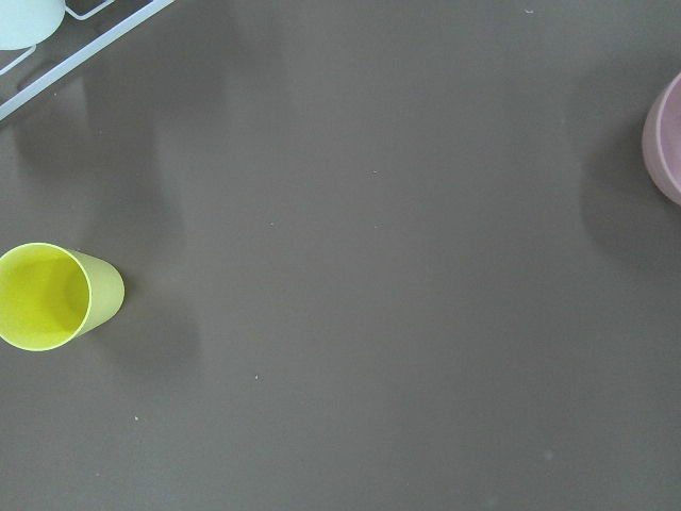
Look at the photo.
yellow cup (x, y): (54,295)
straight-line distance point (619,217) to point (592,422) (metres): 0.183
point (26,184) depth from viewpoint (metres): 0.431
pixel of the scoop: not in the image
